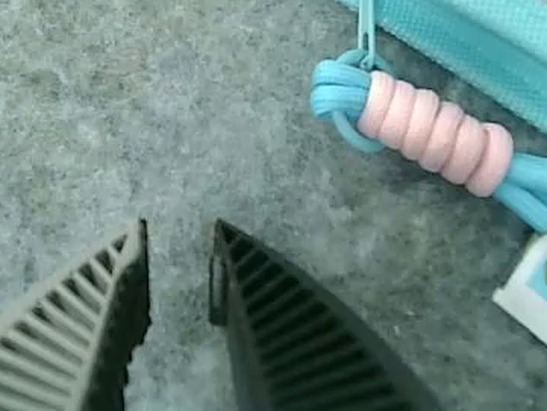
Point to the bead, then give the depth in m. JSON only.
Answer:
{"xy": [431, 128], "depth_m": 0.141}

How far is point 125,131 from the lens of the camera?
6.16 inches

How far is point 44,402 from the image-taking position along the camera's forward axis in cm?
8.6

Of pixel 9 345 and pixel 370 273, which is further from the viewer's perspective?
pixel 370 273

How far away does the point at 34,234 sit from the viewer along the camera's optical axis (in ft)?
0.494

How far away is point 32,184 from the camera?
0.153m

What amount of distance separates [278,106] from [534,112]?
5.7cm

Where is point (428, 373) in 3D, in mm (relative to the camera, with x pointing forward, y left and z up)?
(149, -32, -35)

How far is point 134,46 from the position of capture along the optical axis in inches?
6.32

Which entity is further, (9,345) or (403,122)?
(403,122)

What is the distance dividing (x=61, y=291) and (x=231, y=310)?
29 mm

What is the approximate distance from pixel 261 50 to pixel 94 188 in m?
0.051

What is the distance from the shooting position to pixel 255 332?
10.7 cm

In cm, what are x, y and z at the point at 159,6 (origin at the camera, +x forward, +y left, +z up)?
(16.3, 2.8, 4.9)

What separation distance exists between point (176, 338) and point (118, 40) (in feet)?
0.234

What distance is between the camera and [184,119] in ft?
0.517

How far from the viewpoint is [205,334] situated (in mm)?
148
